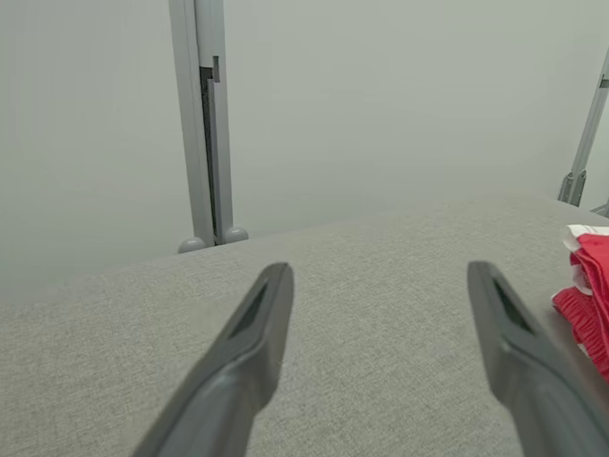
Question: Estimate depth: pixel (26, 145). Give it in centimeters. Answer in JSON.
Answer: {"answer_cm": 57}

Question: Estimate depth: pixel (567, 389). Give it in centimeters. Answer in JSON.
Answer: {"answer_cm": 6}

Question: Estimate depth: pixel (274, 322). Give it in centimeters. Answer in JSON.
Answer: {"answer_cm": 9}

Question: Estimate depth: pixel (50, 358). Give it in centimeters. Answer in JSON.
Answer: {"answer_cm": 28}

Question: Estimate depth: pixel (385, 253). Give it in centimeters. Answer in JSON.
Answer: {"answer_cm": 41}

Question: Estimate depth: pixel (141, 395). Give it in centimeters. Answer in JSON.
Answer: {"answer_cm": 25}

